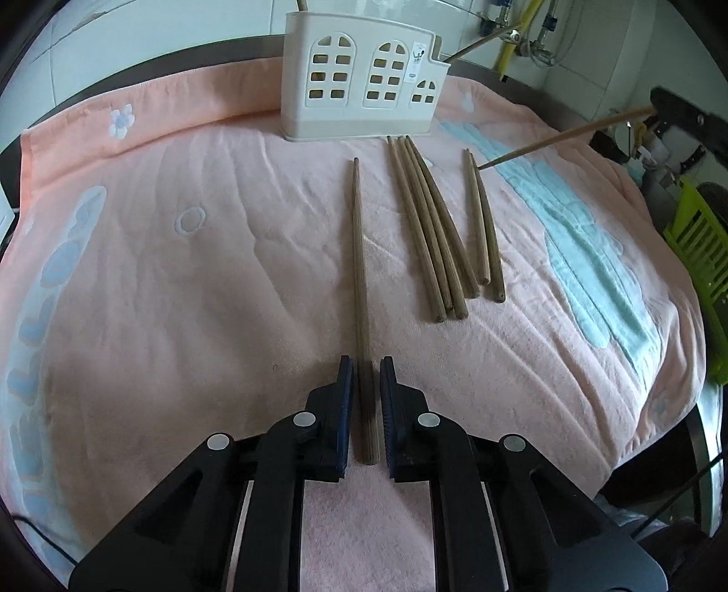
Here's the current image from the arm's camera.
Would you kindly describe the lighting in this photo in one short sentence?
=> The lighting is fairly dim and soft, with darker areas towards the edges.
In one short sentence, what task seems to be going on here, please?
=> A robot or hand-held gripper seems to be picking up thin sticks that look like chopsticks, perhaps to put them in a basket.
Hey, which is nearer the camera, point <317, 403> or the lone chopstick @ <361, 273>?
=> point <317, 403>
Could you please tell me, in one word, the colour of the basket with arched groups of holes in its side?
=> White
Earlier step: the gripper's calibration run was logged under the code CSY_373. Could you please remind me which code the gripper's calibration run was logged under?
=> Code CSY_373
